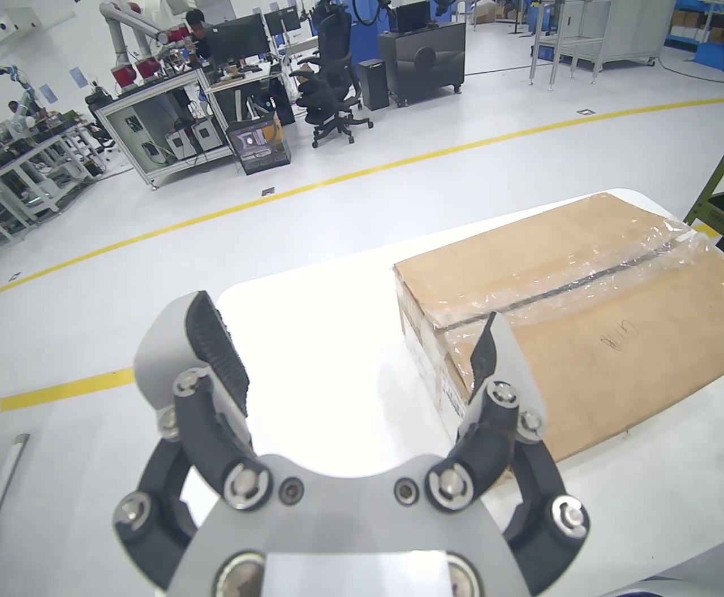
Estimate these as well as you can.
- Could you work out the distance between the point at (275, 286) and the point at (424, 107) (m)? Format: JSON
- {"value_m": 3.340}
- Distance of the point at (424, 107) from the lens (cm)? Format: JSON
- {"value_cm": 295.9}
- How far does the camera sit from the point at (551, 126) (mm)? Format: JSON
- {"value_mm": 2136}
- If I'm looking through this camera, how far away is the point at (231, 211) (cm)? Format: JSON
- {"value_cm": 221.1}
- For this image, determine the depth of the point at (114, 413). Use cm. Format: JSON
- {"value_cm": 117.3}
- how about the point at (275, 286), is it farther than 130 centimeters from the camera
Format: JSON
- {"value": false}
